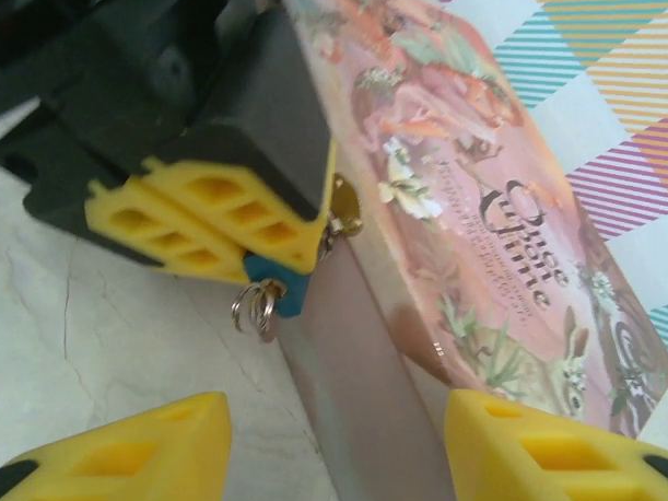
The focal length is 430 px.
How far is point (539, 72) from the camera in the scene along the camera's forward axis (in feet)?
1.60

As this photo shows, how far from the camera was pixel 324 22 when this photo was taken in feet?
0.57

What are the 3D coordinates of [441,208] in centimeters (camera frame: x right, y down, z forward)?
(4.1, -1.6, 16.6)

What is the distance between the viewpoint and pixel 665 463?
6.1cm

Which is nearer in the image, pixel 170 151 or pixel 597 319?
pixel 170 151

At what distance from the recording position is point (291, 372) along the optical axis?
19.4 cm

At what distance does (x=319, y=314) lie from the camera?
6.62 inches

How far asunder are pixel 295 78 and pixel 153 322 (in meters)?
0.12

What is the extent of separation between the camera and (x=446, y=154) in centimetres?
18.7

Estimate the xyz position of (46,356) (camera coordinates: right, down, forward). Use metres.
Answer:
(-0.098, 0.036, 0.144)

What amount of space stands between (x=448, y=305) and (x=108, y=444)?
105mm

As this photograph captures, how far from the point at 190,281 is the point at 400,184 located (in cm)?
9.8

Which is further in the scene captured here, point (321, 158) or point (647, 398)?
point (647, 398)

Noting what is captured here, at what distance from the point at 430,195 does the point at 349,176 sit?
0.125 ft

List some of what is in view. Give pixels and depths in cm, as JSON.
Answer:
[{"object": "padlock", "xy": [280, 296], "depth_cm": 12.3}]

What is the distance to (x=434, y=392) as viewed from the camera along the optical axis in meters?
0.13

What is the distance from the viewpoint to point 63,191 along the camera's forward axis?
0.272 ft

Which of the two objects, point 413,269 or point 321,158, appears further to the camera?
point 413,269
